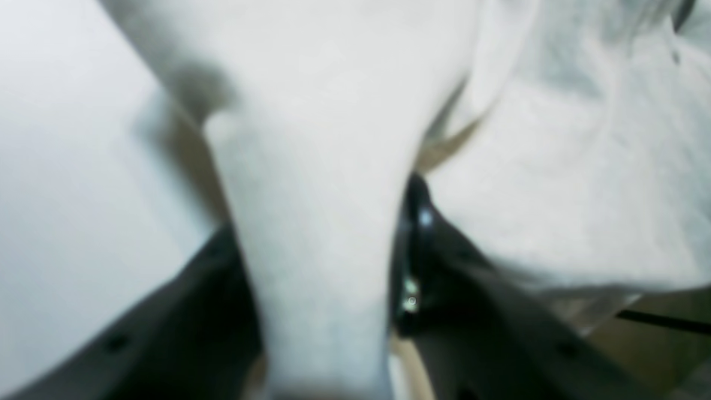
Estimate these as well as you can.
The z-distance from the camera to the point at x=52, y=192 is 9.4 centimeters.
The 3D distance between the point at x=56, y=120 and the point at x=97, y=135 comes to 0.9 centimeters.
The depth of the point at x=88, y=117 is 9.8 centimeters.
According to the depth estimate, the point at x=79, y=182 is 9.7 centimeters from the camera.
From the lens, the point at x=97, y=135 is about 9.9 centimeters away.
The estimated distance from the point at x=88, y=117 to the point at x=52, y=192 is 2.0 centimeters.
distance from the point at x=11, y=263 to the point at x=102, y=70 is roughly 5.1 centimeters
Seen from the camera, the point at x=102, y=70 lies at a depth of 10.1 centimeters.
